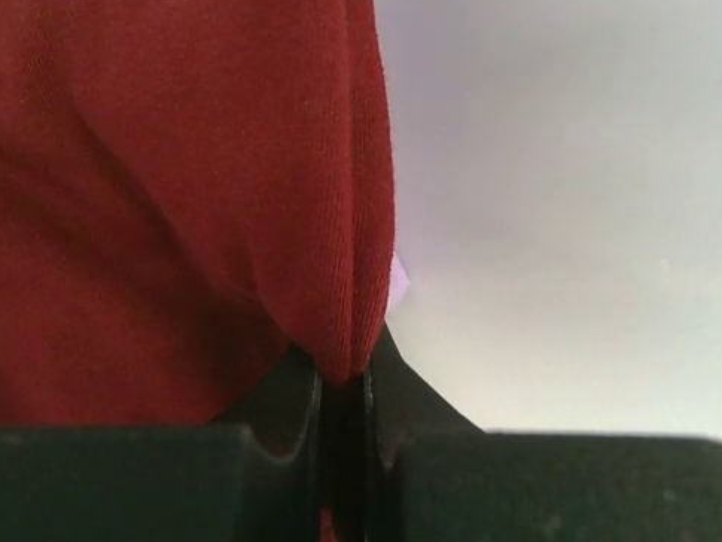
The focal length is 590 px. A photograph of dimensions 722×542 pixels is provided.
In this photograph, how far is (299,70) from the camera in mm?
131

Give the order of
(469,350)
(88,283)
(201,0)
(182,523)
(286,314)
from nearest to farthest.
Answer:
(182,523) < (286,314) < (201,0) < (88,283) < (469,350)

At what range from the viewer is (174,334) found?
0.548ft

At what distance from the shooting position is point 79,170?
16.5 centimetres

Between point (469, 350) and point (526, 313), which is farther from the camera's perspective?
point (469, 350)

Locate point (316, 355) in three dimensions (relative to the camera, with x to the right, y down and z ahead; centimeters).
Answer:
(-0.8, 1.6, 11.0)

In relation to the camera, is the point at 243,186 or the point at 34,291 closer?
the point at 243,186

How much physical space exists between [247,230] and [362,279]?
34 mm

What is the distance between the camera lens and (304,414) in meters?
0.08

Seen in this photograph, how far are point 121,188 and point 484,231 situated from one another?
0.407 ft

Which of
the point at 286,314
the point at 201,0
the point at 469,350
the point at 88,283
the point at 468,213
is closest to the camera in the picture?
the point at 286,314

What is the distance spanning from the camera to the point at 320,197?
123 millimetres

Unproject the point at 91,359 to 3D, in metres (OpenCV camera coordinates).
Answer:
(-0.078, 0.026, 0.169)

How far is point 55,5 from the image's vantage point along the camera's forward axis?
157 millimetres

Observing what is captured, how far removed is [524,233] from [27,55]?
0.544 ft

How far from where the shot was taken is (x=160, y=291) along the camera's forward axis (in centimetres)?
16.7

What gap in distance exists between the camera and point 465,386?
10.10 inches

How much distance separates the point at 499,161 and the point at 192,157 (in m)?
0.11

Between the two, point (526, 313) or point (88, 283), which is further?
point (526, 313)

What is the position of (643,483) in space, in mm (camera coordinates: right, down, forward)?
(15, 12, 32)

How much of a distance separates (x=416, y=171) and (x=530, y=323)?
7.1 centimetres

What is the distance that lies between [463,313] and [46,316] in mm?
150

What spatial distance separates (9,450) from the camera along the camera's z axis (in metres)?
0.03
